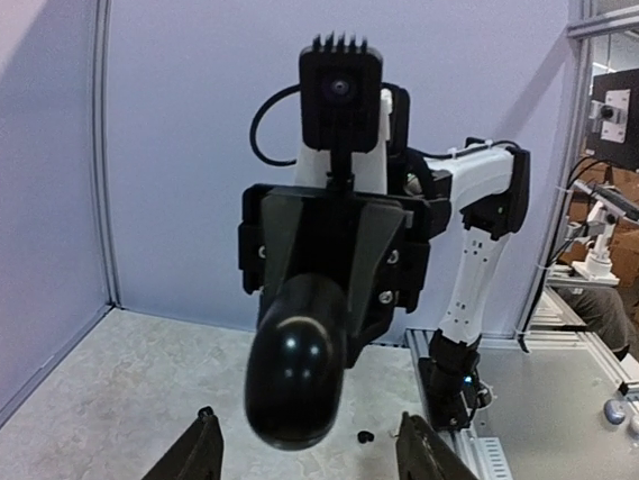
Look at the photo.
Input: Camera-to-pixel (384,263) range?
Output: 154mm
Input: At what distance from the camera does pixel (449,235) appear?
Output: 793mm
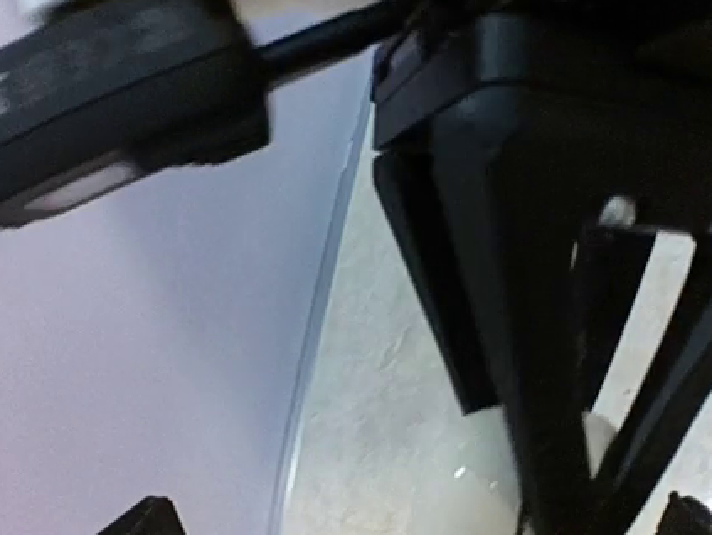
Input: Camera-to-pixel (115,285) range?
Output: 526mm
Input: At what distance from the camera does pixel (441,152) appear?
Output: 73mm
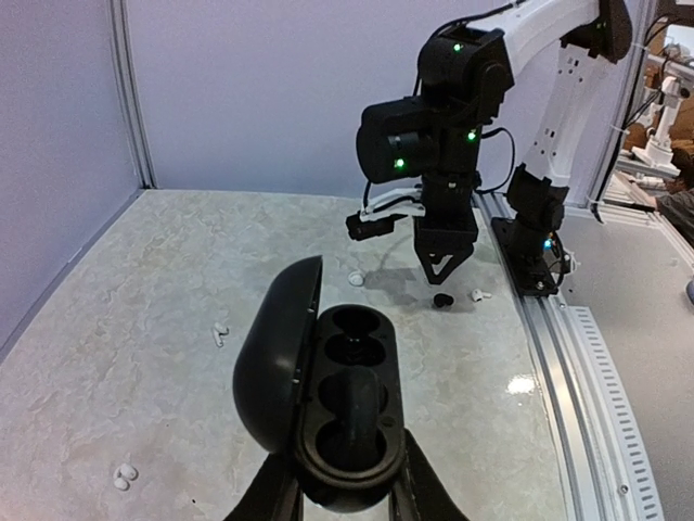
Input: Camera-to-pixel (495,81) range?
Output: 278mm
Input: At what distance from the camera does pixel (87,444) appear?
Output: 291mm
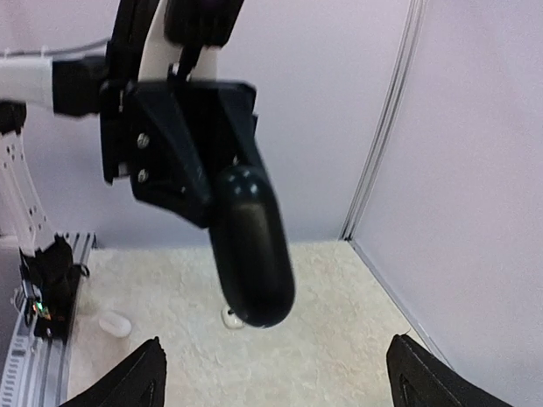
Input: Camera-to-pixel (489,45) range?
Output: 432mm
Input: At what distance from the camera does pixel (366,325) appear?
Output: 593mm
